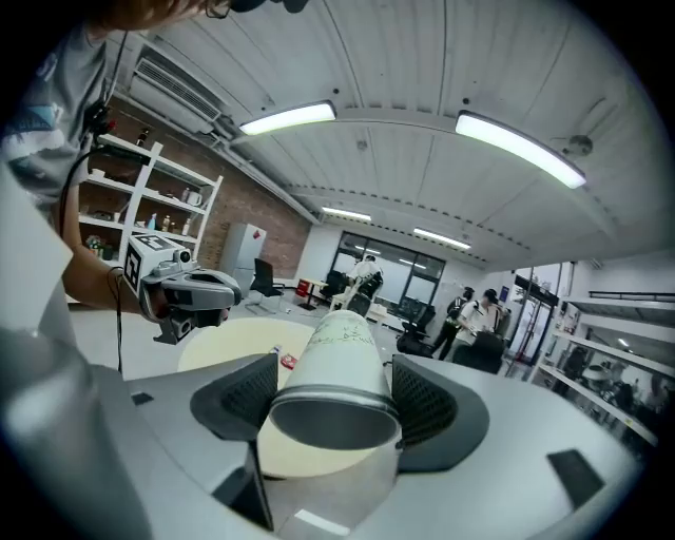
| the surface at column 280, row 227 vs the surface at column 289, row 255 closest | surface at column 280, row 227 |
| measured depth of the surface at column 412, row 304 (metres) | 4.82 |
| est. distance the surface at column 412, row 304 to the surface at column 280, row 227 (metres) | 4.72 |
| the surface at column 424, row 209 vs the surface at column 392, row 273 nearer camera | surface at column 424, row 209 |
